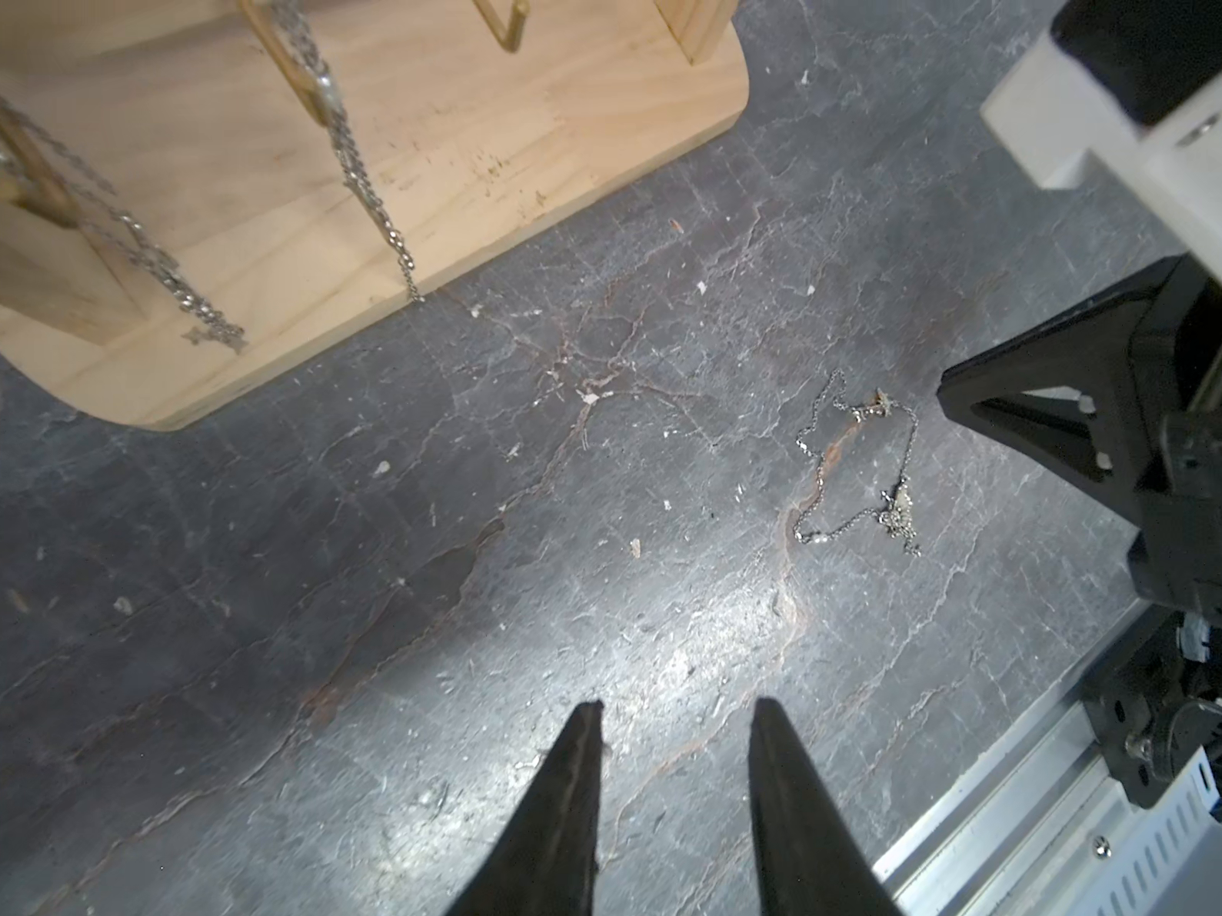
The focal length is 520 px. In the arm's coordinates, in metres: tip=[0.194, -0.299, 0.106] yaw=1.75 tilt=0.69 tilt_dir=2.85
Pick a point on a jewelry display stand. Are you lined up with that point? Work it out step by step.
Jewelry display stand: at (494, 136)
Going straight down, the gripper lands at: (580, 636)
Offset right in the image ~ -0.035 m
Offset up in the image ~ 0.160 m
Image right, in the arm's axes = (cos(yaw), sin(yaw)) = (cos(1.75), sin(1.75)) = (-0.178, 0.984)
Image up, in the arm's axes = (-sin(yaw), cos(yaw)) = (-0.984, -0.178)
Move = offset right * image right + offset up * image up = -0.035 * (-0.178, 0.984) + 0.160 * (-0.984, -0.178) = (-0.151, -0.063) m
New position = tip + move = (0.194, -0.299) + (-0.151, -0.063) = (0.043, -0.362) m
Length of the move = sqrt((-0.151)**2 + (-0.063)**2) = 0.164 m
Lined up (within 0.02 m)? 0.164 >= 0.02, so no
